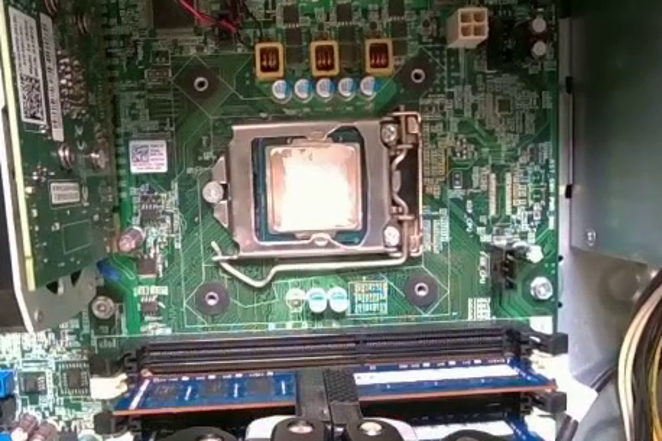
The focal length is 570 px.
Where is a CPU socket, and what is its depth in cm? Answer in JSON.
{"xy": [298, 190], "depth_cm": 19.6}
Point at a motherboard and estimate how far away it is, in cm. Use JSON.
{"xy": [205, 113], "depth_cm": 19.8}
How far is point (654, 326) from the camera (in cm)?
20.1
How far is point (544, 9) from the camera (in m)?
0.20
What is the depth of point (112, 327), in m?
0.20
